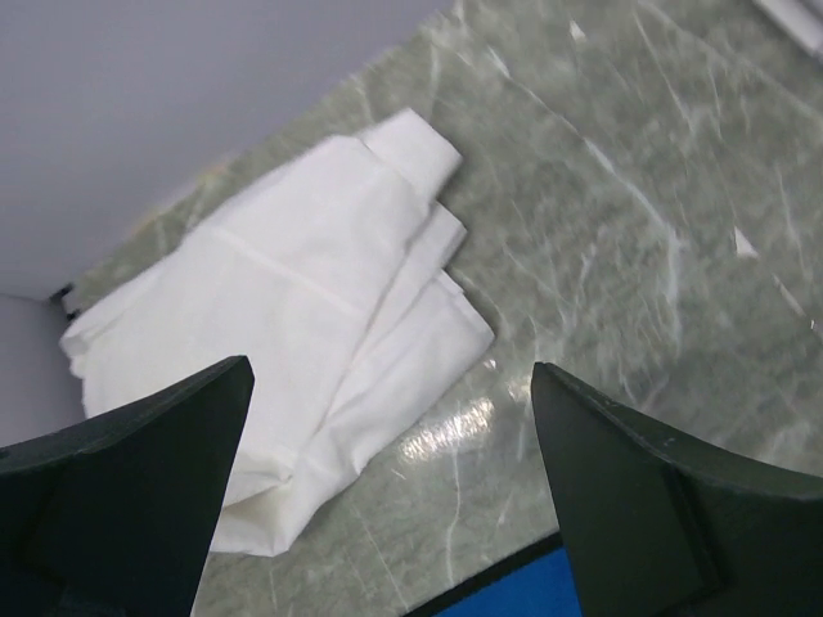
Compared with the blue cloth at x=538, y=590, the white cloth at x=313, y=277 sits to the left in the photo.
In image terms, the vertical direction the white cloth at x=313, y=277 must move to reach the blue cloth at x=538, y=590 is down.
